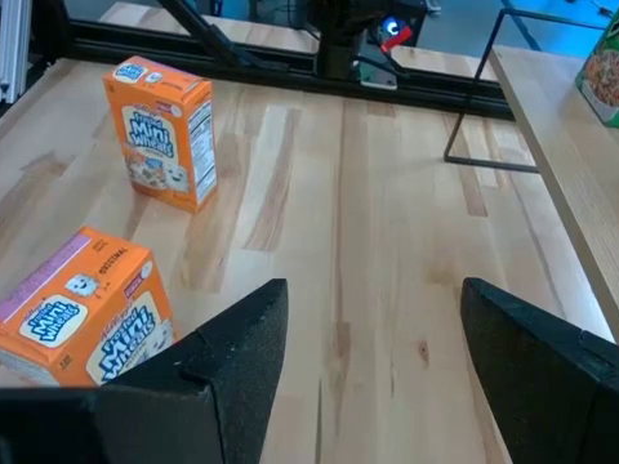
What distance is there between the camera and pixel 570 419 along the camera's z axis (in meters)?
0.062

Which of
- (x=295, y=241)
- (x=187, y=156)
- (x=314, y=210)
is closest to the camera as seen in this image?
(x=187, y=156)

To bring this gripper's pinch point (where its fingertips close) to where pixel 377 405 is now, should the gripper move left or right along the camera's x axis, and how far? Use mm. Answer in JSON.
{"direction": "right", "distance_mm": 30}

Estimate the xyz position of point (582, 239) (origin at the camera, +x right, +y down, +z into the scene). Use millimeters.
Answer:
(162, 4, 234)

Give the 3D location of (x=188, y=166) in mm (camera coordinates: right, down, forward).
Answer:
(-104, -57, 376)

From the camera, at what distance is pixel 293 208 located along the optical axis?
435 millimetres

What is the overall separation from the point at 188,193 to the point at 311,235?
12.1 cm

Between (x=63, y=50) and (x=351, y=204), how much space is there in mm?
444

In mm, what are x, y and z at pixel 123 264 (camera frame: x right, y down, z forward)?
(-96, 17, 227)

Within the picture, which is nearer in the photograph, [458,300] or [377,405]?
[377,405]

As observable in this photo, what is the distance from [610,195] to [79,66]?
24.61 inches

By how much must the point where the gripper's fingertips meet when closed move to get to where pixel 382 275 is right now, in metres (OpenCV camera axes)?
(0.048, 0.022, 0.279)

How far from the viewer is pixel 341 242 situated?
1.339 feet

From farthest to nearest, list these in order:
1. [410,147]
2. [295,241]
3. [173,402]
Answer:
[410,147] → [295,241] → [173,402]

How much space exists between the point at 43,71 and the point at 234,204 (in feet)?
1.110

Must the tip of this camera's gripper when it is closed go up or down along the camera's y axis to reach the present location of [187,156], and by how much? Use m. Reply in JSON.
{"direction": "up", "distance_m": 0.083}

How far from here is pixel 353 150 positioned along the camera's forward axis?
1.671ft

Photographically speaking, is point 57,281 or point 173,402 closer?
point 173,402

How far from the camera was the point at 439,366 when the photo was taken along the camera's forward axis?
1.080 feet

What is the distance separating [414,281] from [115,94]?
0.983 ft

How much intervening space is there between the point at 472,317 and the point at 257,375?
0.052m

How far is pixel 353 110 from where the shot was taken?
0.566 metres

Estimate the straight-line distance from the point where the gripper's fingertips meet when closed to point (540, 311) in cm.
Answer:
3.8

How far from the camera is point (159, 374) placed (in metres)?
0.063

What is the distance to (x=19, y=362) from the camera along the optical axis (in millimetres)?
201

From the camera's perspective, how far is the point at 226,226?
0.412 m

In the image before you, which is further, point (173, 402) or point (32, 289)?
point (32, 289)
